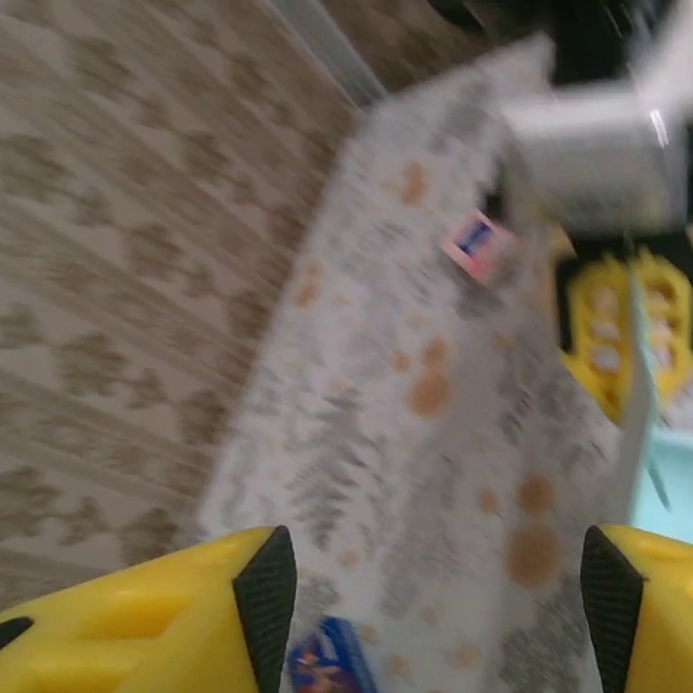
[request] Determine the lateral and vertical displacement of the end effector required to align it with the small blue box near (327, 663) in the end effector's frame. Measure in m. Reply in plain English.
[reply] 0.073 m left and 0.300 m down, then it's aligned.
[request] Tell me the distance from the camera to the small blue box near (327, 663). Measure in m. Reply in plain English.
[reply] Looks like 0.394 m.
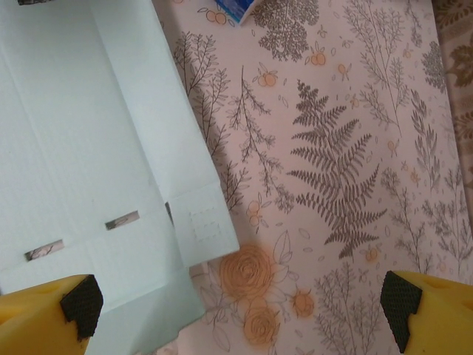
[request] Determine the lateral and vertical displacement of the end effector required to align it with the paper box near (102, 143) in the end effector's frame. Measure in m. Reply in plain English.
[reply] 0.089 m left and 0.013 m up, then it's aligned.
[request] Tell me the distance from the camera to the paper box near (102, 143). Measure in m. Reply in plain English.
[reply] Looks like 0.186 m.
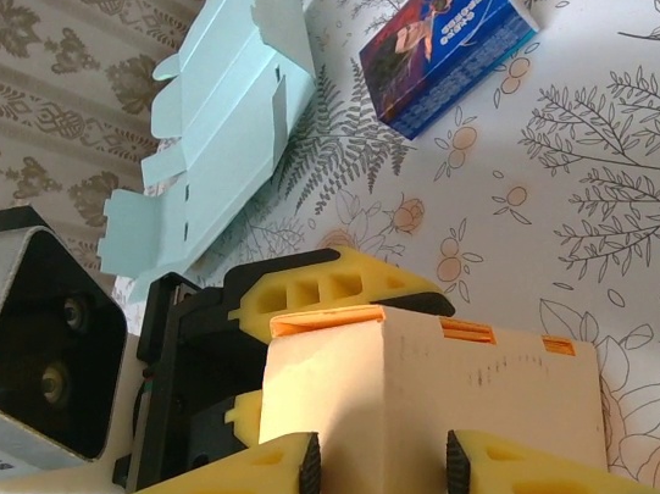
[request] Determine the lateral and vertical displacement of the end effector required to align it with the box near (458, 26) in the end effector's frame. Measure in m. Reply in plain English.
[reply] 0.032 m right and 0.081 m up, then it's aligned.
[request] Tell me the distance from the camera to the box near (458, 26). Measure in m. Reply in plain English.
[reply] Looks like 0.194 m.
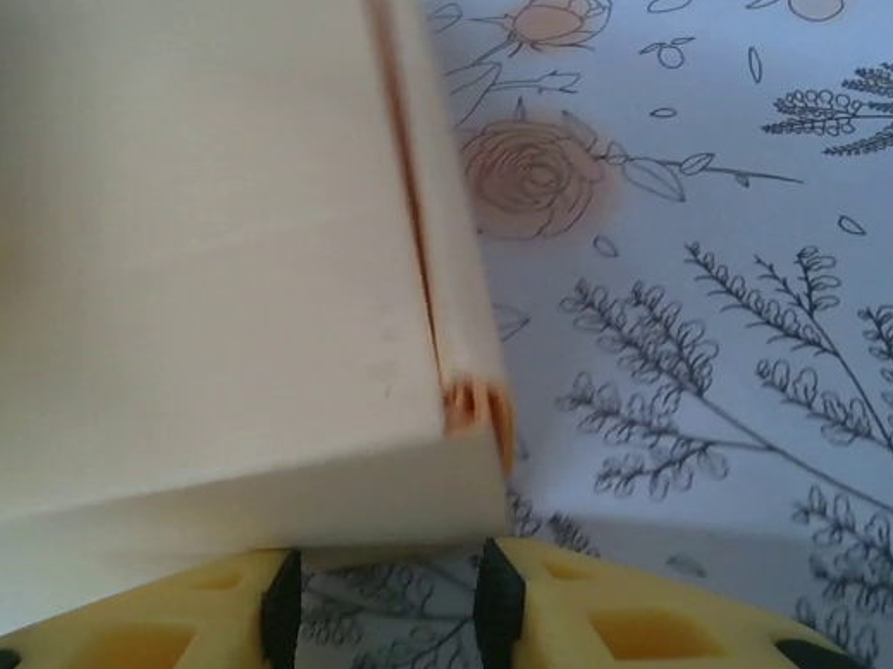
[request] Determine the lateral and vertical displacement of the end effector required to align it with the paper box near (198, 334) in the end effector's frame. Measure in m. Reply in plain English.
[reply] 0.025 m left and 0.033 m up, then it's aligned.
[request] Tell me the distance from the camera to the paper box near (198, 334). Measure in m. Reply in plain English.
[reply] Looks like 0.085 m.
